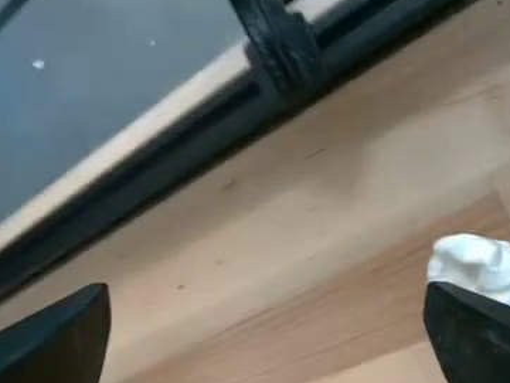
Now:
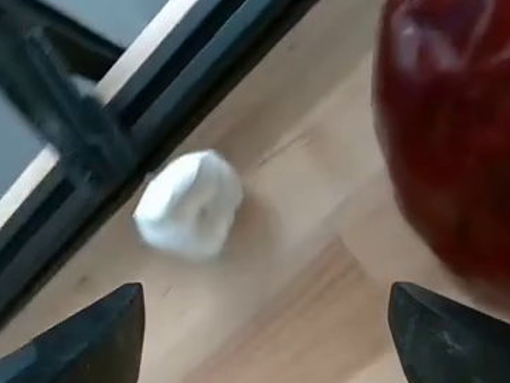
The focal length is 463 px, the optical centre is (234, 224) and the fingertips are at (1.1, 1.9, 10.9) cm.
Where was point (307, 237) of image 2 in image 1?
[464, 186]
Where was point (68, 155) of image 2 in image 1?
[264, 59]
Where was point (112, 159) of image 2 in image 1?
[306, 71]
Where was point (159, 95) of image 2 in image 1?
[356, 27]
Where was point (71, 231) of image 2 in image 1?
[239, 134]
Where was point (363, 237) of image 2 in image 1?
out of view
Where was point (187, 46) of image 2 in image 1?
out of view
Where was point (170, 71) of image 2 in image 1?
[372, 8]
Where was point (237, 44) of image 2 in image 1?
[435, 0]
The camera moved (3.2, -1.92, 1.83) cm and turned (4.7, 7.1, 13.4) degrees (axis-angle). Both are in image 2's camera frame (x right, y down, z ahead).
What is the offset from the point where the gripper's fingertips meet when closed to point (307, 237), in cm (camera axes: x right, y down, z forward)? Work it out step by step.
Match in image 1: (464, 186)
Lens distortion: small
With the camera's turn undone = (464, 186) rotated by (-4.7, -7.1, -13.4) degrees = (386, 182)
Disparity in x = 386 - 307 = 79 px
Pixels from centre = 386 - 234 = 152 px
Depth = (focal length * move right - pixels from centre * move ahead) / disparity = (463 * 3.2 - 152 * 1.83) / 79 = (1481.6 - 278.16) / 79 = 1203.44 / 79 = 15.2 cm
Right of the camera = (x - centre x) * depth / focal length = (307 - 234) * 15.2 / 463 = 2.4 cm
Down from the camera = (y - centre y) * depth / focal length = (237 - 224) * 15.2 / 463 = 0.4 cm
From the fingertips = (right, down, depth) - fingertips = (2.4, 0.4, 15.2) - (1.1, 1.9, 10.9) = (1.3, -1.5, 4.3) cm
Between the fingers? no
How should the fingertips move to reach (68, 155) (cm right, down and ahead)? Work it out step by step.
Match in image 1: (264, 59)
Lens distortion: small
With the camera's turn undone = (264, 59) rotated by (-4.7, -7.1, -13.4) degrees = (173, 104)
Disparity in x = 173 - 68 = 105 px
Pixels from centre = 173 - 234 = -61 px
Depth = (focal length * move right - pixels from centre * move ahead) / disparity = (463 * 3.2 - (-61) * 1.83) / 105 = (1481.6 - (-111.63)) / 105 = 1593.23 / 105 = 15.2 cm
Right of the camera = (x - centre x) * depth / focal length = (68 - 234) * 15.2 / 463 = -5.4 cm
Down from the camera = (y - centre y) * depth / focal length = (155 - 224) * 15.2 / 463 = -2.3 cm
From the fingertips = (right, down, depth) - fingertips = (-5.4, -2.3, 15.2) - (1.1, 1.9, 10.9) = (-6.5, -4.2, 4.3) cm
Between the fingers? no
